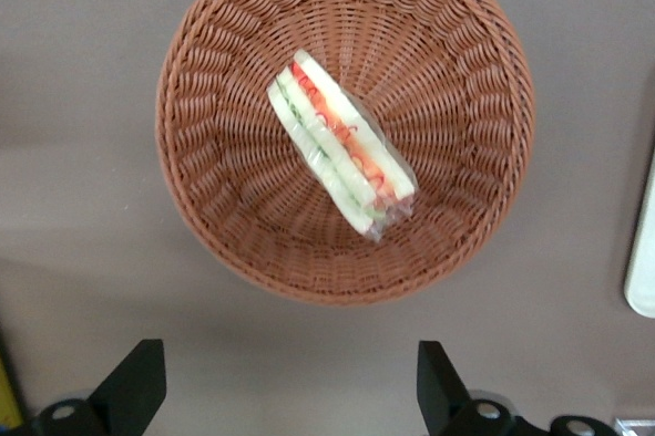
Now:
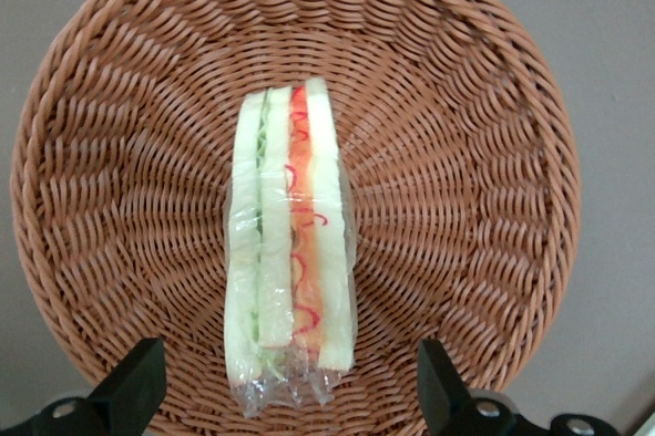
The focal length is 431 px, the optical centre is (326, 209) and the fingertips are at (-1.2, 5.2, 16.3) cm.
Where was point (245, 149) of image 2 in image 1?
[289, 120]
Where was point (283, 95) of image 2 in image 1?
[287, 74]
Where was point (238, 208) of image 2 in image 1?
[308, 152]
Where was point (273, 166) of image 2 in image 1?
[309, 119]
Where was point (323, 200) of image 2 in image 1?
[347, 118]
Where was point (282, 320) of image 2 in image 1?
[366, 189]
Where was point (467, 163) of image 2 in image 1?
[448, 62]
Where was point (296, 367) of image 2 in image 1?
[387, 206]
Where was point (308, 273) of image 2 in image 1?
[364, 159]
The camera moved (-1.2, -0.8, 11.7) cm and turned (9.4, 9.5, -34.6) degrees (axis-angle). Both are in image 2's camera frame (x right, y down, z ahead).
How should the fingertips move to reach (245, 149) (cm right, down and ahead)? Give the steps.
Same point in image 1: (289, 120)
Lens distortion: small
With the camera's turn undone = (289, 120) rotated by (-9.4, -9.5, 34.6) degrees = (258, 161)
Parallax in x = 258 - 245 = 13 px
Pixels from centre = 258 - 326 = -68 px
Depth = (focal length * move right - pixels from centre * move ahead) / parallax = (431 * (-1.2) - (-68) * 11.7) / 13 = (-517.2 - (-795.6)) / 13 = 278.4 / 13 = 21.4 cm
Right of the camera = (x - centre x) * depth / focal length = (245 - 326) * 21.4 / 431 = -4.0 cm
Down from the camera = (y - centre y) * depth / focal length = (149 - 209) * 21.4 / 431 = -3.0 cm
Offset = (right, down, depth) - fingertips = (-4.0, -3.0, 21.4) - (-1.2, 5.2, 16.3) = (-2.8, -8.2, 5.1) cm
Would closing now pinch that exact spot? no
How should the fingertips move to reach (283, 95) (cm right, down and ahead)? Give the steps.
Same point in image 1: (287, 74)
Lens distortion: small
With the camera's turn undone = (287, 74) rotated by (-9.4, -9.5, 34.6) degrees = (283, 124)
Parallax in y = 124 - 95 = 29 px
Pixels from centre = 124 - 209 = -85 px
Depth = (focal length * move down - pixels from centre * move ahead) / parallax = (431 * (-0.8) - (-85) * 11.7) / 29 = (-344.8 - (-994.5)) / 29 = 649.7 / 29 = 22.4 cm
Right of the camera = (x - centre x) * depth / focal length = (283 - 326) * 22.4 / 431 = -2.2 cm
Down from the camera = (y - centre y) * depth / focal length = (95 - 209) * 22.4 / 431 = -5.9 cm
Offset = (right, down, depth) - fingertips = (-2.2, -5.9, 22.4) - (-1.2, 5.2, 16.3) = (-1.0, -11.1, 6.1) cm
Would closing now pinch that exact spot? no
